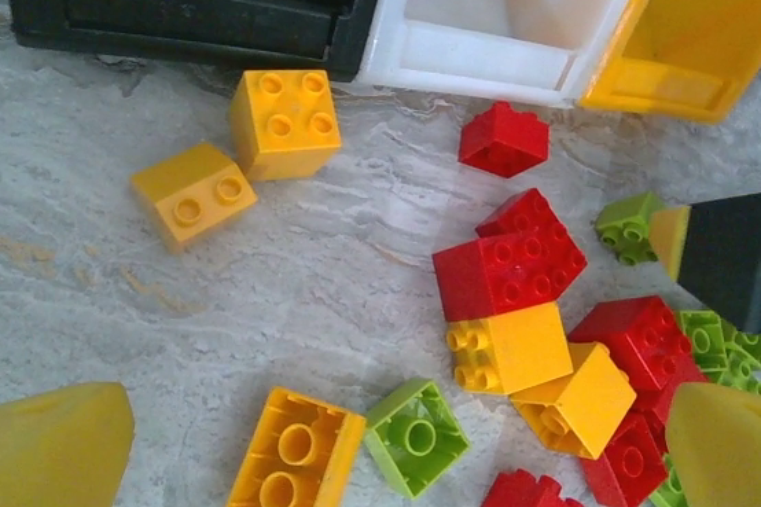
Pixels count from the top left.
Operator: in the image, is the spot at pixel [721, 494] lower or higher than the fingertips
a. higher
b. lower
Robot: b.
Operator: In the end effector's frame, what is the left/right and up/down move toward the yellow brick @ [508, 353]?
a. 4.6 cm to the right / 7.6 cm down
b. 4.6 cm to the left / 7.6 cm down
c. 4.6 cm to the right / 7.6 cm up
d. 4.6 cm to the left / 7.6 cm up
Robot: a.
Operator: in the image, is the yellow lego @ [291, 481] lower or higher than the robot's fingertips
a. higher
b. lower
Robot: b.
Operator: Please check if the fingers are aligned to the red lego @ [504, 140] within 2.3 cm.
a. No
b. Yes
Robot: a.
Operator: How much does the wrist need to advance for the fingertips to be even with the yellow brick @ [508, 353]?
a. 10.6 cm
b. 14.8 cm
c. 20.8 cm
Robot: a.
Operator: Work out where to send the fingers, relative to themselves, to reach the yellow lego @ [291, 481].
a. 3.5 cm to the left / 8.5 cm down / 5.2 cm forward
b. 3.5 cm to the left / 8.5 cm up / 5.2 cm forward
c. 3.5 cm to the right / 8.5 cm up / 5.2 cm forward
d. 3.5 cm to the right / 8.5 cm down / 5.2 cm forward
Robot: a.
